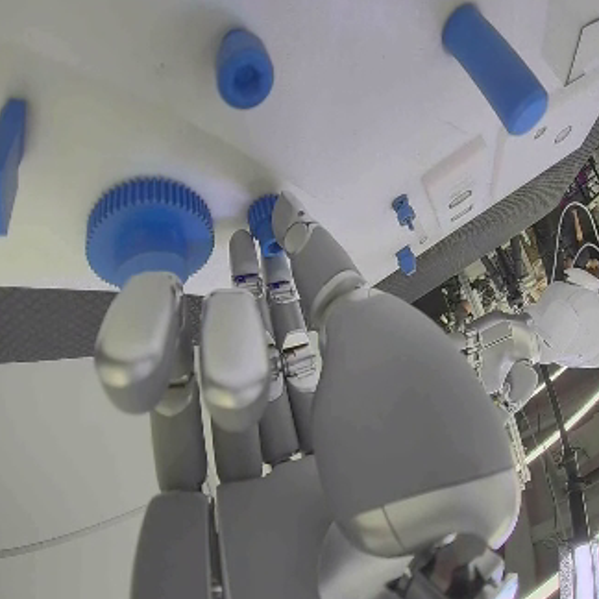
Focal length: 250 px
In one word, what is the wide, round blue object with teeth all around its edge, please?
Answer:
Gear
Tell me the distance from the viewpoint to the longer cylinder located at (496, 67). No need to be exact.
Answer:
approximately 0.05 m
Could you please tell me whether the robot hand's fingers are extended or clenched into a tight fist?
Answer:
The fingers are extended rather than clenched into a tight fist.
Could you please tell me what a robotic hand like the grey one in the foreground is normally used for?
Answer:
It is normally used for grasping and handling objects.
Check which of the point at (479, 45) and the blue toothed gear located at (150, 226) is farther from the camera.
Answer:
the blue toothed gear located at (150, 226)
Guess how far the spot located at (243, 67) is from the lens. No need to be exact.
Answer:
approximately 0.05 m
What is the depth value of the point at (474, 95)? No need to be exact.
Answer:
approximately 0.10 m
